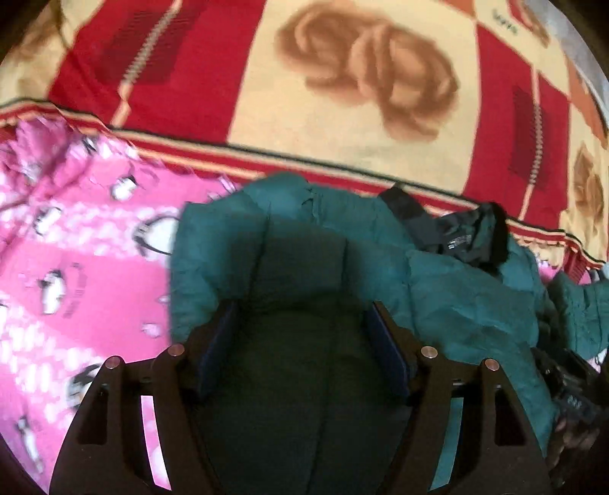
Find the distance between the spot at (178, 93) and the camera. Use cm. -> It's about 18.3cm away.
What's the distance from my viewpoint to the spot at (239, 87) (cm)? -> 19.4cm, roughly.
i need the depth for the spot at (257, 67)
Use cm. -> I'd say 18.6cm.
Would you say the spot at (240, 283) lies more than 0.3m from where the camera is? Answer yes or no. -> no
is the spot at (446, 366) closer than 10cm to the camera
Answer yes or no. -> yes
